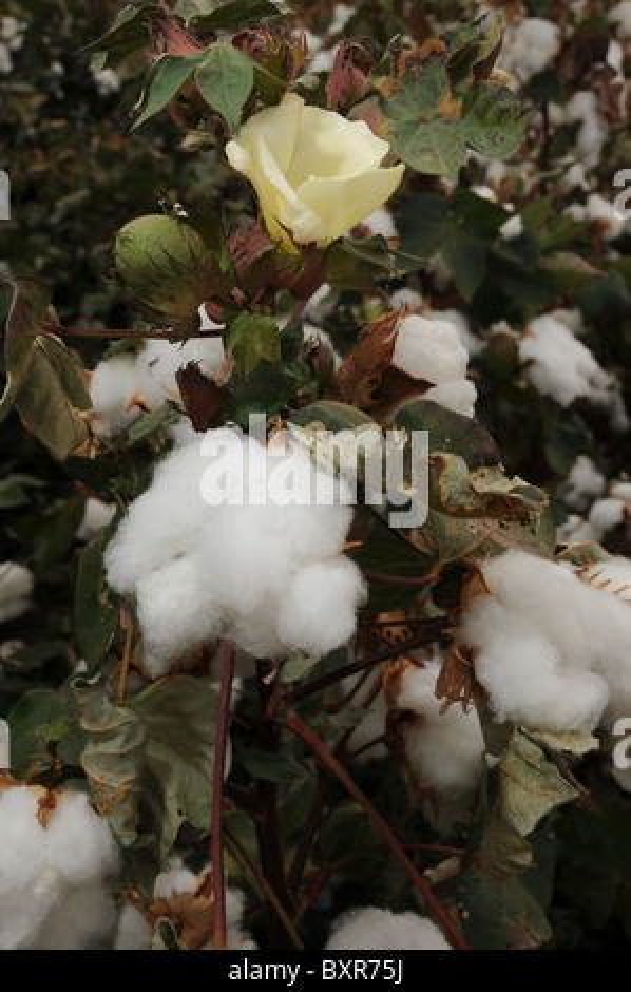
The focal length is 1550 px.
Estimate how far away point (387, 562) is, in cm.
57.0
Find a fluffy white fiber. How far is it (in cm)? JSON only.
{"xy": [237, 551], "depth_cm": 48.8}
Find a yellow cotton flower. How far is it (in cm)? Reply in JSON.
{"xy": [313, 172], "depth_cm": 51.6}
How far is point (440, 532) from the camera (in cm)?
54.2
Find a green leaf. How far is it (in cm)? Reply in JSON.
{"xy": [112, 758], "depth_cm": 52.7}
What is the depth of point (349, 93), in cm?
54.1
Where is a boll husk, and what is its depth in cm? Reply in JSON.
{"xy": [167, 271], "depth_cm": 49.7}
